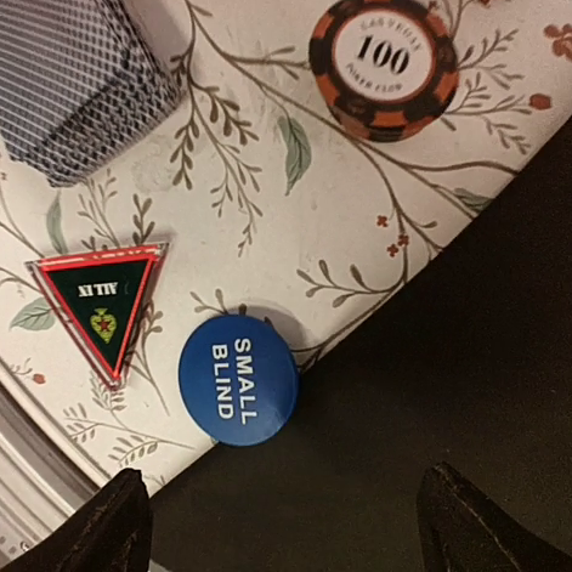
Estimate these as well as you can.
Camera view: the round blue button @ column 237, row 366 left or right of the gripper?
Left

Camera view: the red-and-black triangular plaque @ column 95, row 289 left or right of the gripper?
Left

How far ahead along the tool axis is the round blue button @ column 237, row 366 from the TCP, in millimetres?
55 mm

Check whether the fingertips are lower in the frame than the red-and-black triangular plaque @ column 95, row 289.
Yes

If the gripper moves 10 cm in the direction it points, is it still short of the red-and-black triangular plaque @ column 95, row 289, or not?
No

